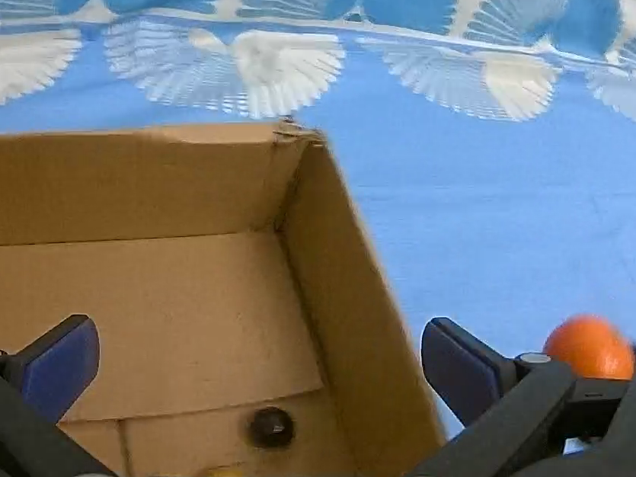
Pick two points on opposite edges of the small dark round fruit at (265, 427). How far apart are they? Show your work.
Physical size ≈ 2.7 cm
Edges: (247, 427), (294, 427)
Apparent size = 294 - 247 = 47 px
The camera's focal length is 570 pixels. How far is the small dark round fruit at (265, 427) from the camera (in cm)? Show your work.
Distance from the camera = focal length · physical size / apparent size = 570 · 2.7 / 47 = 32.7 cm
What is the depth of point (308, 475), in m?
0.304
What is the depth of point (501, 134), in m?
0.580
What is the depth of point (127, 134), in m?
0.325
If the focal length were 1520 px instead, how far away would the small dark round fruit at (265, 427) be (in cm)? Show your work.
Distance from the camera = focal length · physical size / apparent size = 1520 · 2.7 / 47 = 87.3 cm
